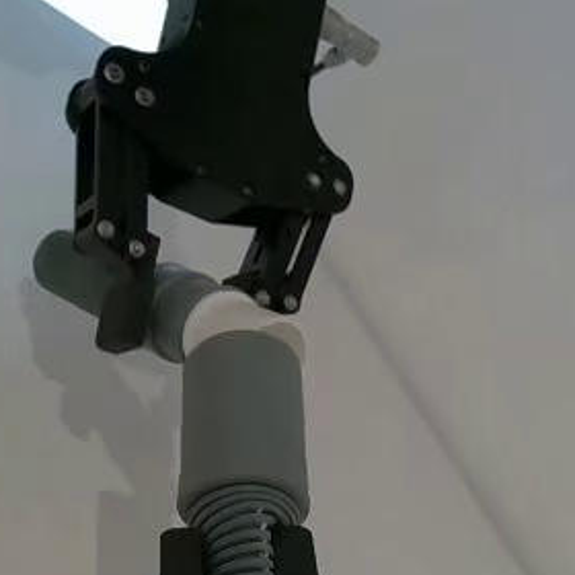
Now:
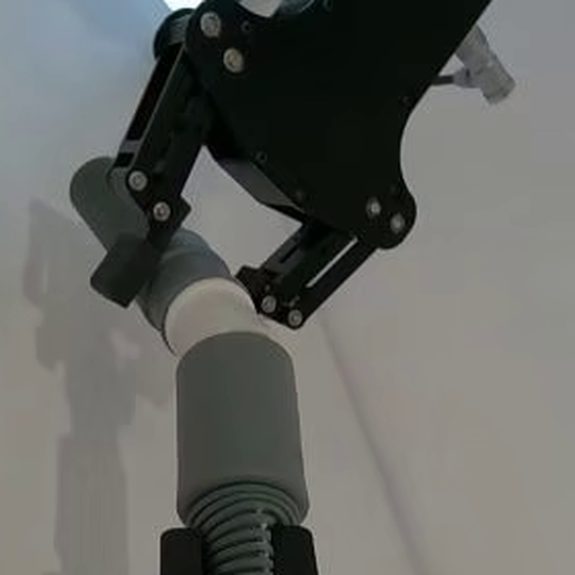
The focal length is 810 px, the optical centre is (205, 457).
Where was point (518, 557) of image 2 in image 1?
out of view
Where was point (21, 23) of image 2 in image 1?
out of view
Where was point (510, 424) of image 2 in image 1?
[567, 390]
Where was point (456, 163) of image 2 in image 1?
[450, 149]
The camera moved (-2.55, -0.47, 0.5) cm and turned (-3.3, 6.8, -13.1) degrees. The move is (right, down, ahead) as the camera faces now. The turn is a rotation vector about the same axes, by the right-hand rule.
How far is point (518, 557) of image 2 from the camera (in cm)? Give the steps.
In image 1: out of view, so can't triangulate
Estimated depth ≈ 53.6 cm
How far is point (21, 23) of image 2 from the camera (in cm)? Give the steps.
In image 1: out of view, so can't triangulate
Estimated depth ≈ 41.7 cm
